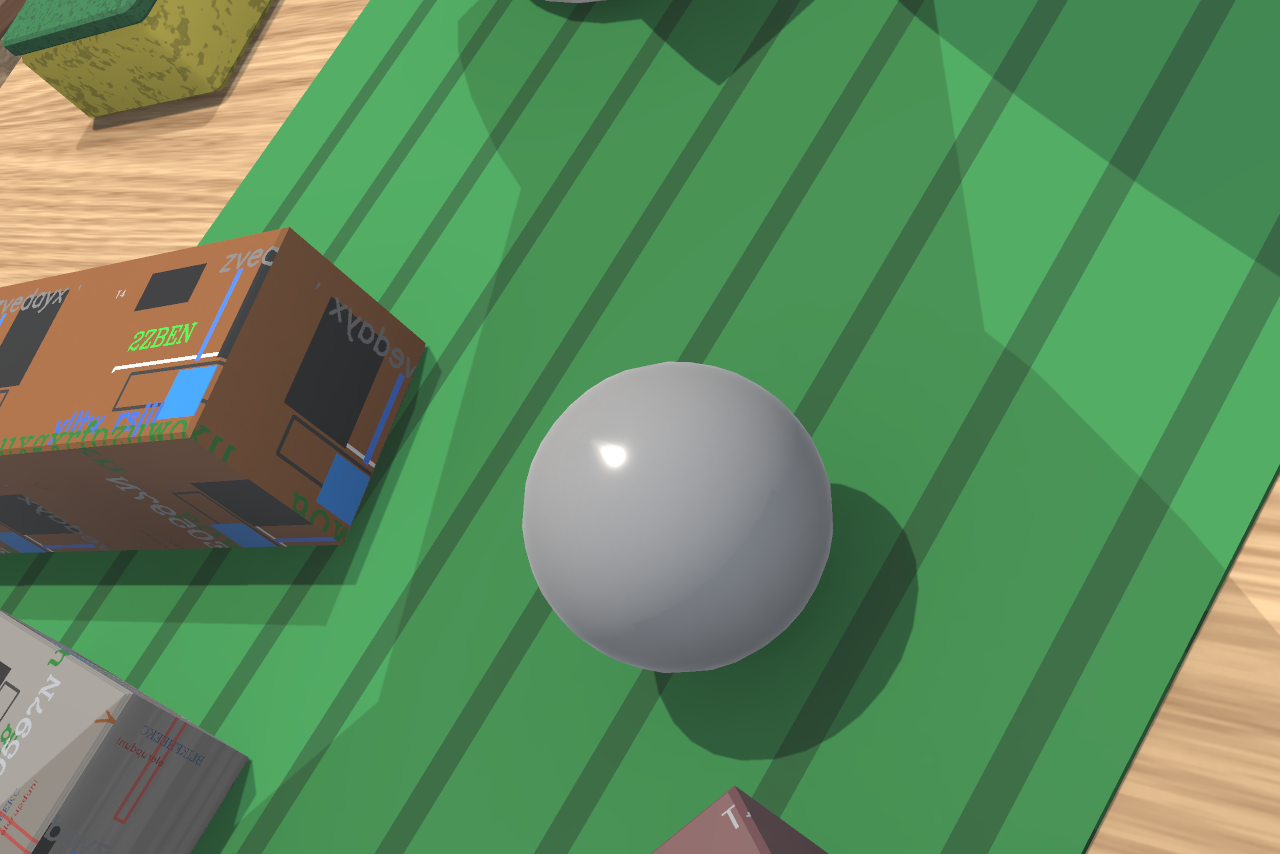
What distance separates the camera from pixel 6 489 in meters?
0.34

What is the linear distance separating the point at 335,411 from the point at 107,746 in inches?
2.86

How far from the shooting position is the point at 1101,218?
0.816 feet

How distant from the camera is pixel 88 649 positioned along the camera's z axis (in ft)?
1.13

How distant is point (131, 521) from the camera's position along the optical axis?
338 millimetres

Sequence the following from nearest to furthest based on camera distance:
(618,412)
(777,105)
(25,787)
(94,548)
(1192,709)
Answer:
1. (1192,709)
2. (618,412)
3. (25,787)
4. (777,105)
5. (94,548)

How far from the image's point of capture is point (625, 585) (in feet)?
0.71

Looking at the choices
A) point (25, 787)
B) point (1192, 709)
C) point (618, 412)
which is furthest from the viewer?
point (25, 787)

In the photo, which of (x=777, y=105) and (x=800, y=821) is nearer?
(x=800, y=821)

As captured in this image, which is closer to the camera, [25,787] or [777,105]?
[25,787]

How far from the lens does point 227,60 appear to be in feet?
1.49

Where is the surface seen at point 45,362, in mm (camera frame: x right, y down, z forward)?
(-117, -13, 335)

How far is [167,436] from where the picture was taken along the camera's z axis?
292mm

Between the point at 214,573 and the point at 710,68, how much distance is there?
0.452 ft

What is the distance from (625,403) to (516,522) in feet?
0.24

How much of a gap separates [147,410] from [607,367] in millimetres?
82

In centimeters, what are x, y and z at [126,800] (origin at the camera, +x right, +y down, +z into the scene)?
(-8.5, 6.2, 28.1)

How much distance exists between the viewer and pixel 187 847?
290 mm

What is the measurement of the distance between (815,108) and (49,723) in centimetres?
16.9

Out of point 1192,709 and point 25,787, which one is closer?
point 1192,709

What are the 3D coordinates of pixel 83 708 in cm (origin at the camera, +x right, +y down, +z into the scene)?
(-9.3, 4.7, 28.3)

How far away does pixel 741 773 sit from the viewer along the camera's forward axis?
0.764 feet

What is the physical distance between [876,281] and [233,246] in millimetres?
122
